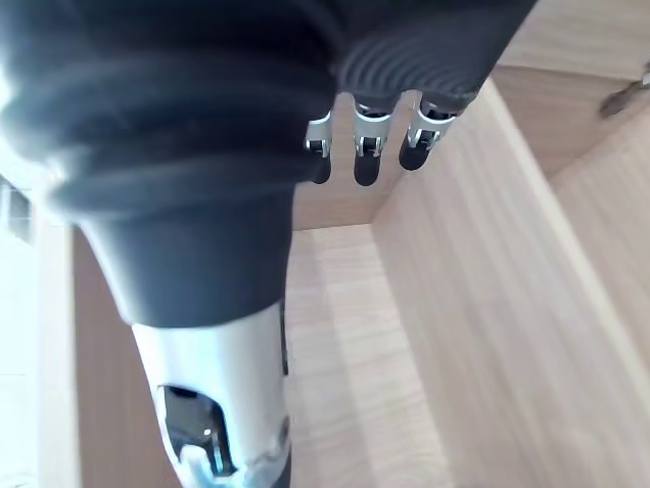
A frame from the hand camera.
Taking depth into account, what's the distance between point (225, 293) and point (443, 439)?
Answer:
About 45.8 cm, straight-line.
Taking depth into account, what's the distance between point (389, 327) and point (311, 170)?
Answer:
About 43.9 cm, straight-line.
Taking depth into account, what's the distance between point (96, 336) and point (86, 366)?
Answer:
About 1.9 cm, straight-line.
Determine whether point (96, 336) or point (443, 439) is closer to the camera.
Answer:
Should be point (96, 336).
